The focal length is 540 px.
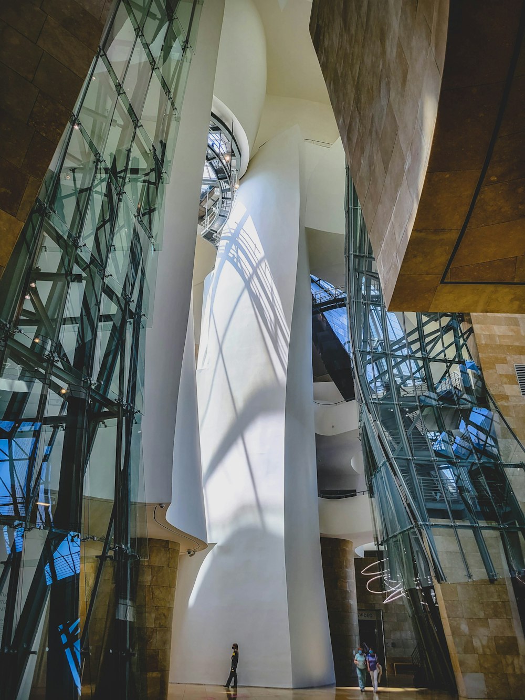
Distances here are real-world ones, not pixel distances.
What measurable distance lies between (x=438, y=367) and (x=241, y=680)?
10487mm

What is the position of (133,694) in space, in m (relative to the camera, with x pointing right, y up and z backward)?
(-1.48, -3.93, -6.19)

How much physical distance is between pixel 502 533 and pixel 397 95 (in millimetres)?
10488

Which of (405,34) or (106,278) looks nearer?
(405,34)

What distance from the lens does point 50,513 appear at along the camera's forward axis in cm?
504

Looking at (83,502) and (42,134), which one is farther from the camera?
(83,502)

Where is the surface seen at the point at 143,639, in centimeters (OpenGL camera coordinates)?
(-148, -360, -675)

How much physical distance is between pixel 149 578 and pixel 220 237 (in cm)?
1590

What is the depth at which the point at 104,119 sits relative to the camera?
6.51 meters

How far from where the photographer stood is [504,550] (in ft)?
39.5

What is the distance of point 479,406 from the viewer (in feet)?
46.1

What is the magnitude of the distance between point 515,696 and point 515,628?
50.6 inches

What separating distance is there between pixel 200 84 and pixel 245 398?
10.7 meters

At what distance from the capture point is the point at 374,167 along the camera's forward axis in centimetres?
612

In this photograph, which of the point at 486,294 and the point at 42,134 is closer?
the point at 42,134

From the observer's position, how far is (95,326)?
247 inches

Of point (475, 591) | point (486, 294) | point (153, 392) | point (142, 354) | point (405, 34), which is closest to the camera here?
point (405, 34)

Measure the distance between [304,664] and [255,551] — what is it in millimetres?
3386

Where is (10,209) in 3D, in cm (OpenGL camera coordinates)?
(-183, 102, -394)

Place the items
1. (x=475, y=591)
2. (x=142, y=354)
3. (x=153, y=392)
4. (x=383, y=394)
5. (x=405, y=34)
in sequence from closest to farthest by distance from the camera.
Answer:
(x=405, y=34), (x=142, y=354), (x=153, y=392), (x=475, y=591), (x=383, y=394)

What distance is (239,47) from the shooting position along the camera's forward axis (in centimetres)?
1872

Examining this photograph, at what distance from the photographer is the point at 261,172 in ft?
77.8

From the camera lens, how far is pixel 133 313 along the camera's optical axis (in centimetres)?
755
